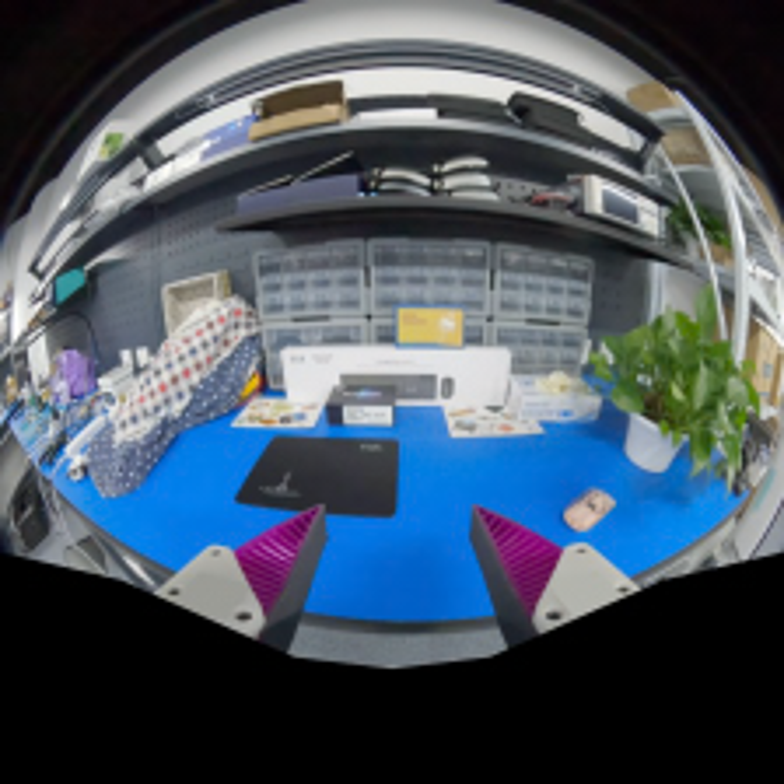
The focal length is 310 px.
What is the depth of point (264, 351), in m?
0.79
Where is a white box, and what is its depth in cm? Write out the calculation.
Pixel: (421, 376)
Opposite edges: (285, 376), (509, 376)
Size in the image = 509 - 285 = 224 px
True size ~ 53.7 cm
Distance = focal length * true size / size in the image = 310 * 53.7 / 224 = 74.3 cm
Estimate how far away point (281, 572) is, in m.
0.09
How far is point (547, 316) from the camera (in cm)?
68.9
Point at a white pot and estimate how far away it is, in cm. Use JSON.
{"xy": [645, 446], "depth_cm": 43.0}
